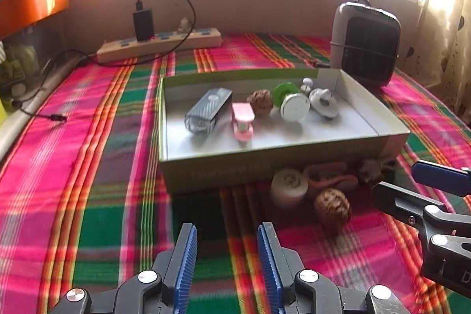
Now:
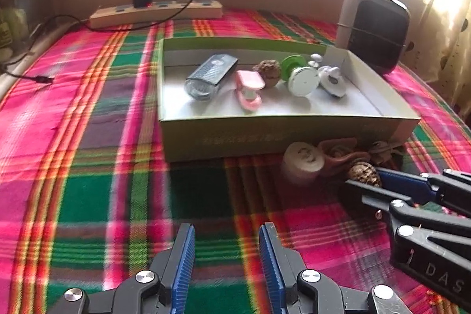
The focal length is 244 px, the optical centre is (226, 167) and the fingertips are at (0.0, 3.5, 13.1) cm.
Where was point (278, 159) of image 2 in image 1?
[267, 186]
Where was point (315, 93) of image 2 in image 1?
[308, 117]
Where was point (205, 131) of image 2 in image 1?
[202, 164]
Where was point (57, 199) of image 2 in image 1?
[77, 228]
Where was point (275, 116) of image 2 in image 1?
[262, 149]
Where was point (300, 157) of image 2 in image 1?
[285, 184]
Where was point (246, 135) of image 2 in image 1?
[238, 165]
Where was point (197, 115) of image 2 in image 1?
[196, 148]
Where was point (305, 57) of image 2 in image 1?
[297, 83]
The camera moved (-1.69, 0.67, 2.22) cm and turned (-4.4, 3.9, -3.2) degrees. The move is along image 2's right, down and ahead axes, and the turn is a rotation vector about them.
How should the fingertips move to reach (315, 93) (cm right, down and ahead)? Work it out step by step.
Same point in image 1: (308, 117)
Lens distortion: too large to triangulate
Estimated depth ≈ 23.8 cm
Right of the camera ≈ 9.5 cm
Down from the camera ≈ -7.8 cm
From the fingertips = (right, down, depth) - fingertips = (9.5, -7.8, 23.8) - (0.0, 3.5, 13.1) = (9.5, -11.3, 10.7) cm
Would closing now pinch that exact spot? no
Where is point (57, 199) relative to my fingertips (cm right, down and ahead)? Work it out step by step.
Same point in image 1: (77, 228)
Lens distortion: too large to triangulate
Estimated depth ≈ 13.1 cm
Right of the camera ≈ -11.0 cm
Down from the camera ≈ 2.1 cm
From the fingertips = (right, down, depth) - fingertips = (-11.0, 2.1, 13.1) - (0.0, 3.5, 13.1) = (-11.0, -1.4, 0.0) cm
Would closing now pinch that exact spot? no
